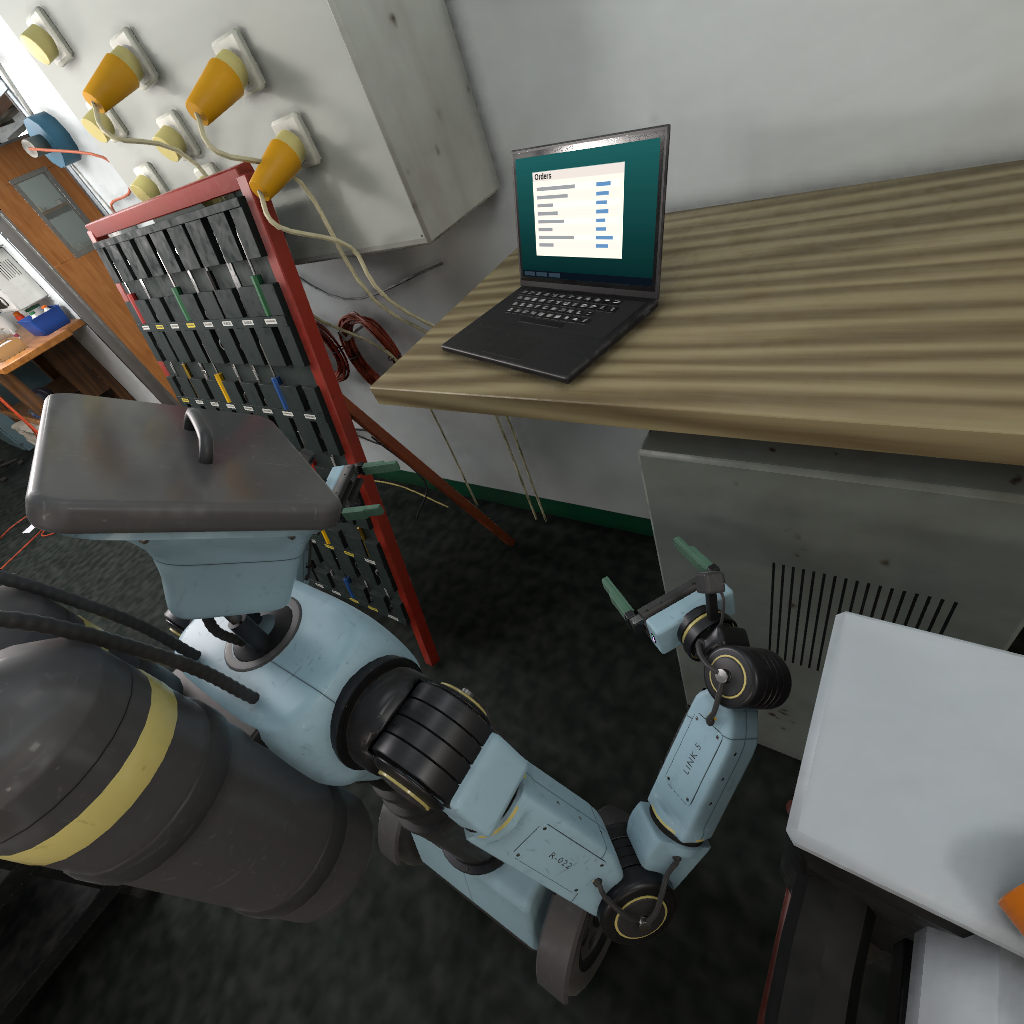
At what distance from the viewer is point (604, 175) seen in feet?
2.596

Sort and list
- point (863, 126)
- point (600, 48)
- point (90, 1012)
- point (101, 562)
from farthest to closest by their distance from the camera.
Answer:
point (101, 562)
point (90, 1012)
point (600, 48)
point (863, 126)

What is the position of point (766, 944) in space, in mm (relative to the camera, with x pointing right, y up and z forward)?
(552, -938, 1107)

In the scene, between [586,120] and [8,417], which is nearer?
[586,120]

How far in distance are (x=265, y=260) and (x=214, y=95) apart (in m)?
0.296

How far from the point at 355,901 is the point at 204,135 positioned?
184.8 cm

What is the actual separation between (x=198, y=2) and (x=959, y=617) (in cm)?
164.5

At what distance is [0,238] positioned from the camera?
3.106 meters

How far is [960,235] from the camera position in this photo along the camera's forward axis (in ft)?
2.287

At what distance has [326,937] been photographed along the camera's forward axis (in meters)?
1.384

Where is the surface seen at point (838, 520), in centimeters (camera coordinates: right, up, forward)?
(43.9, -1.1, 68.7)

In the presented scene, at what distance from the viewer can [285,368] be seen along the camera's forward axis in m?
1.361

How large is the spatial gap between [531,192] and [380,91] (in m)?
0.339

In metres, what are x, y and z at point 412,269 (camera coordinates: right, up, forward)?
(-0.308, 0.751, 1.582)

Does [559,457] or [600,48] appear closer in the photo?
[600,48]

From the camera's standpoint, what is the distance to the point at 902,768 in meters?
0.406

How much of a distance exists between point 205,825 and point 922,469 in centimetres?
83.1

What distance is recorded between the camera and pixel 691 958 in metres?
1.130

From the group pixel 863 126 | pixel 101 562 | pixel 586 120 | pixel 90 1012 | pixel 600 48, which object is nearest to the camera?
pixel 863 126

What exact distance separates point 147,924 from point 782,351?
88.99 inches

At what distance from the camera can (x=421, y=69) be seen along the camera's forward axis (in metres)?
0.994

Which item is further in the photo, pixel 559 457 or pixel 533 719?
pixel 559 457

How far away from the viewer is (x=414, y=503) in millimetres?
2577
